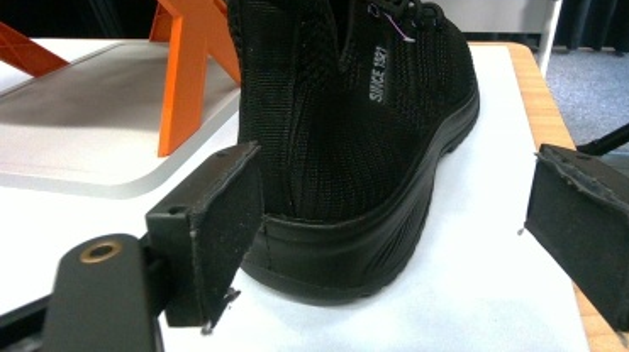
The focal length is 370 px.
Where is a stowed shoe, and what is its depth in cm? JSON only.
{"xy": [360, 95], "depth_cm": 16.9}
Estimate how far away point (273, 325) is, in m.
0.15
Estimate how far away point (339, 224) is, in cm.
13.9
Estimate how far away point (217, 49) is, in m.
0.28
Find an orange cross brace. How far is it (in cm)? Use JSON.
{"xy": [22, 53], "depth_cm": 36.0}
